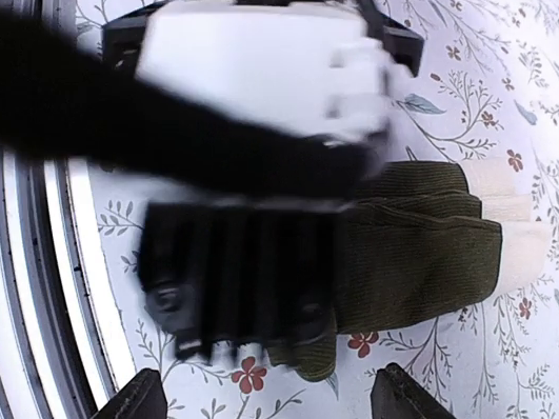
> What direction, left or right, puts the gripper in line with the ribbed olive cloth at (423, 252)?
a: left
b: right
b
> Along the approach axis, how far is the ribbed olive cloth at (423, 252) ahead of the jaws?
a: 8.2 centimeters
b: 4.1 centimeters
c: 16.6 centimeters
a
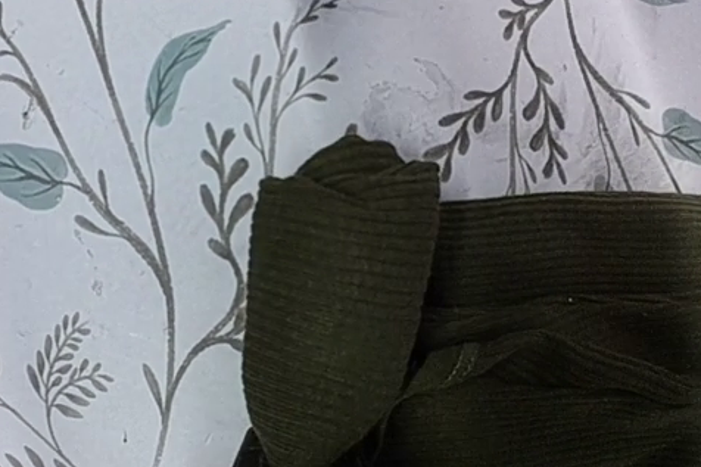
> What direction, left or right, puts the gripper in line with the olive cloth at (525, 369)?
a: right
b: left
a
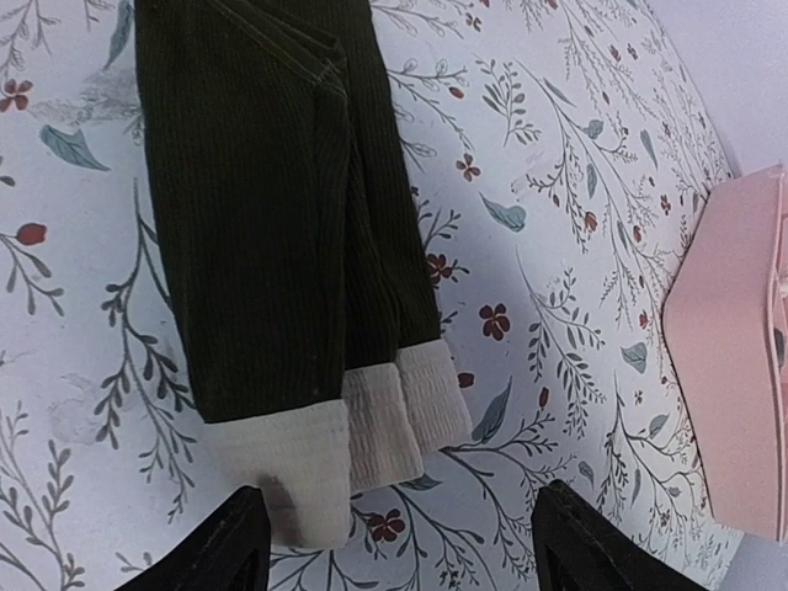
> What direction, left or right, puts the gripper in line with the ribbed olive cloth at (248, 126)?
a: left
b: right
a
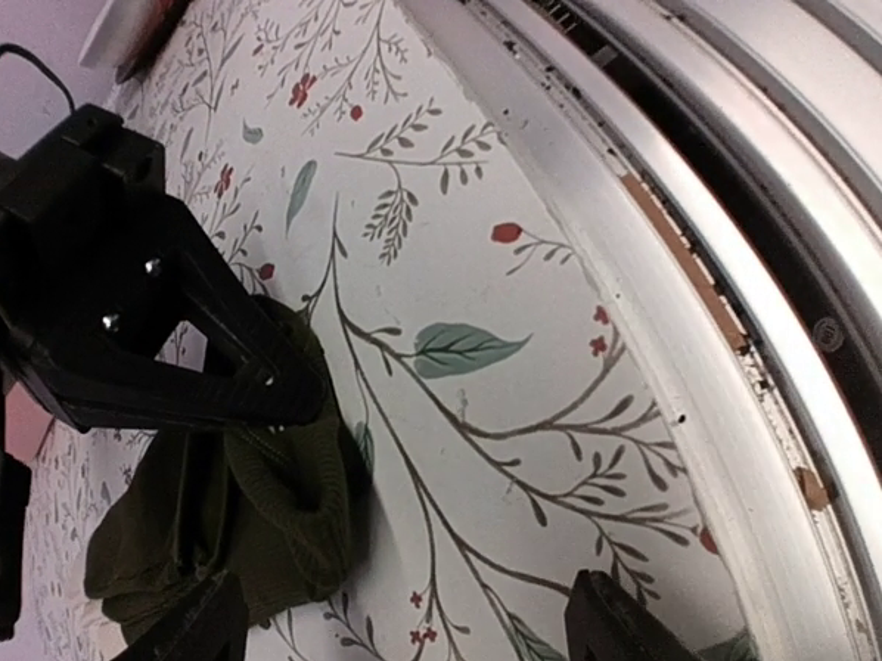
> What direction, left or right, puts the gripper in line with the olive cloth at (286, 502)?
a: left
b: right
a
